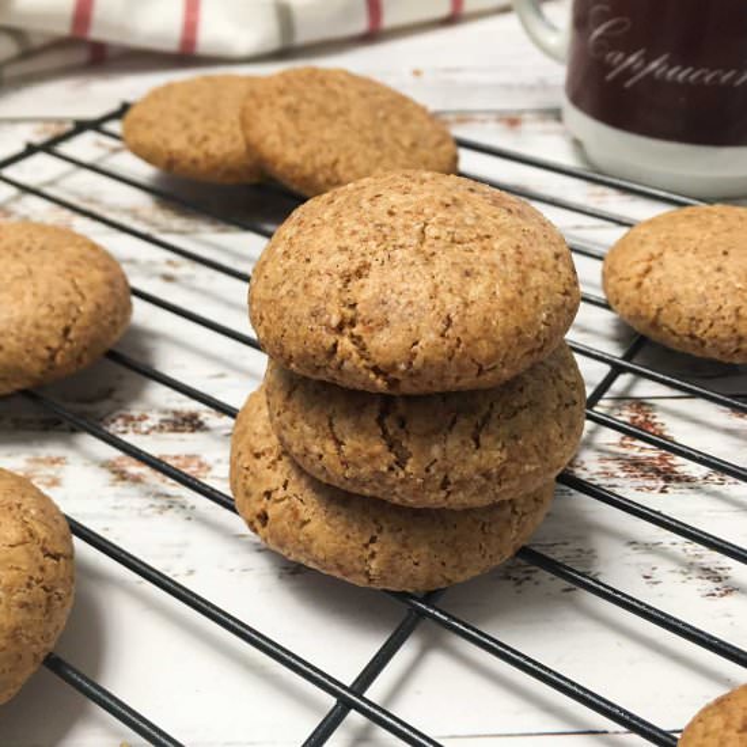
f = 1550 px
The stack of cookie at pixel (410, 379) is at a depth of 29 centimeters.
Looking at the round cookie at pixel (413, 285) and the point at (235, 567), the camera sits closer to the round cookie at pixel (413, 285).
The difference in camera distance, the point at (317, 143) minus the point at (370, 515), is 11 centimeters.
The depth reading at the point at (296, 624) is 33 centimeters.
